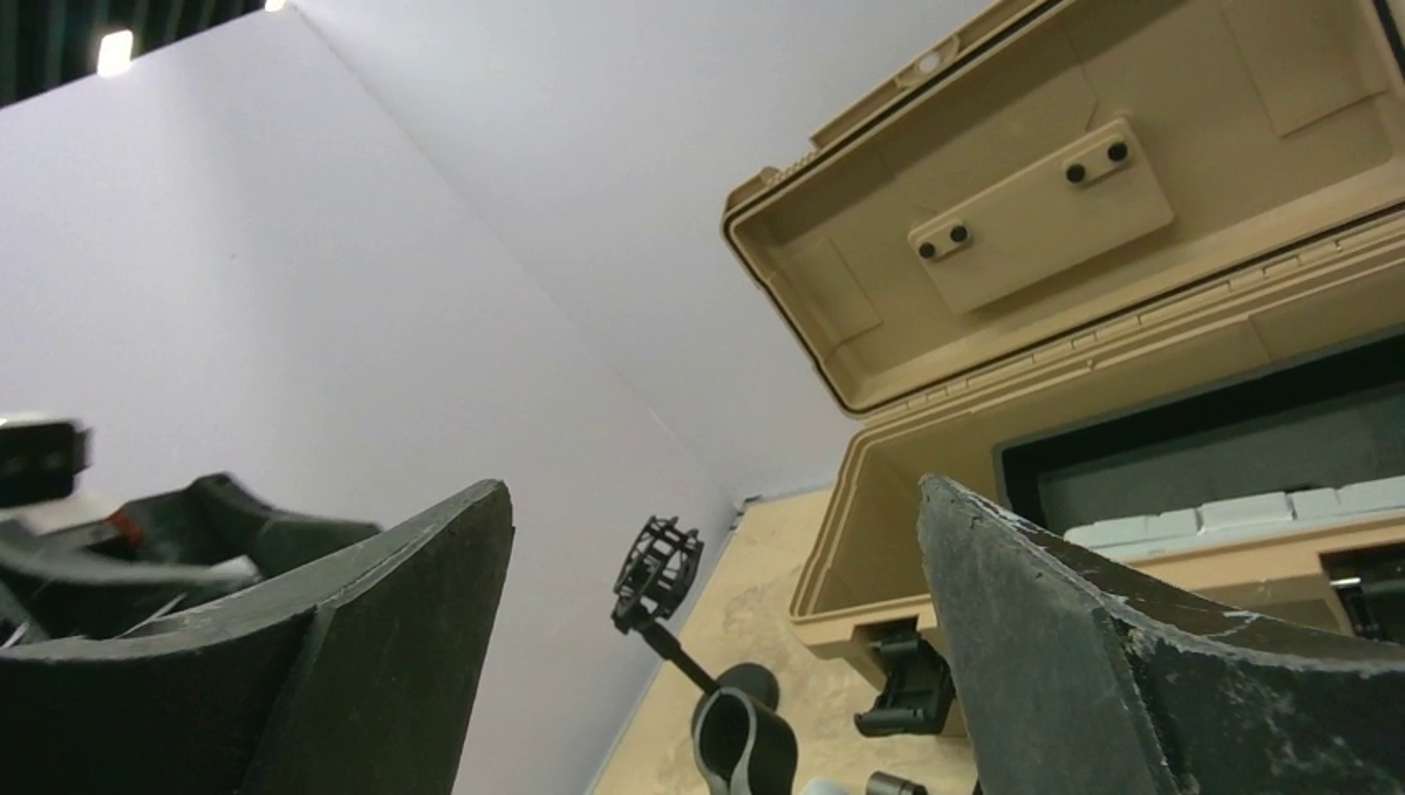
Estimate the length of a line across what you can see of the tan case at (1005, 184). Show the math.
Physical size ~ 30.3 cm
Opposite edges: (917, 59), (1157, 398)
Apparent size = sqrt((1157 - 917)**2 + (398 - 59)**2) = 415 px
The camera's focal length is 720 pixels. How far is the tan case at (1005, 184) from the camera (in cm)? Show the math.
Distance = focal length * physical size / apparent size = 720 * 30.3 / 415 = 52.6 cm
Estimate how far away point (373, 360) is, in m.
0.861
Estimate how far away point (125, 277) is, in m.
0.720
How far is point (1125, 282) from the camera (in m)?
0.542
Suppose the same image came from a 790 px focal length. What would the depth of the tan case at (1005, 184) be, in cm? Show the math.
Distance = focal length * physical size / apparent size = 790 * 30.3 / 415 = 57.7 cm
